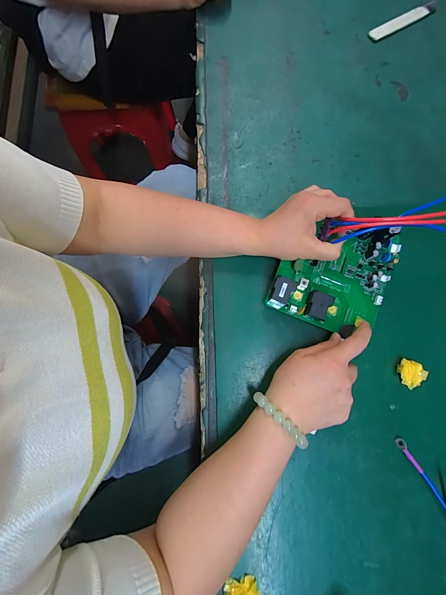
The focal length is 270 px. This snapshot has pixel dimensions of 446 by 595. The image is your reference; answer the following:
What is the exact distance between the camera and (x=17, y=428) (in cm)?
17.6

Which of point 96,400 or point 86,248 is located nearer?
point 96,400

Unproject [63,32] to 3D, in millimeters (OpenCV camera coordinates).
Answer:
(-322, -533, 553)

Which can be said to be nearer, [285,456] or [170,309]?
[285,456]

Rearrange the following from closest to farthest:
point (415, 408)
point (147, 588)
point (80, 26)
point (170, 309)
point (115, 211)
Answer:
1. point (147, 588)
2. point (115, 211)
3. point (415, 408)
4. point (80, 26)
5. point (170, 309)

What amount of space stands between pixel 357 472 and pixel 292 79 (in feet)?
1.928

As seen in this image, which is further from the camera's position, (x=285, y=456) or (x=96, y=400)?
(x=285, y=456)

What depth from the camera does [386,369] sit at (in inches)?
14.13

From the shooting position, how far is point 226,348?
36.1cm

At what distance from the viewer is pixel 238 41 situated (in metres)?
0.459

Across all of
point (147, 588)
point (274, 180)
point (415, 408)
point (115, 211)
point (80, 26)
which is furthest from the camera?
point (80, 26)

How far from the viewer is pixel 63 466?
0.639 feet

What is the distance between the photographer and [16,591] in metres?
0.152

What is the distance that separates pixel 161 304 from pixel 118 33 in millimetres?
724

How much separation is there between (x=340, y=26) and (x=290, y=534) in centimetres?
76.8

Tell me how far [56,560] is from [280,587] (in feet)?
0.862

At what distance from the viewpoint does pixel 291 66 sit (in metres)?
0.458

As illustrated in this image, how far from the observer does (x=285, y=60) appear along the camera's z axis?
45.6 cm

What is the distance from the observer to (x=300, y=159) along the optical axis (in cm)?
42.0

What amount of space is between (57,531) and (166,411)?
11.24 inches

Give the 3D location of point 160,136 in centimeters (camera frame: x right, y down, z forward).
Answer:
(-20.2, -51.7, 88.1)

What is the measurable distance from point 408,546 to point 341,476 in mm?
102

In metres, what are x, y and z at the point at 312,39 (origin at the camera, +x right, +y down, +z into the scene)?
(0.151, -0.435, 0.463)
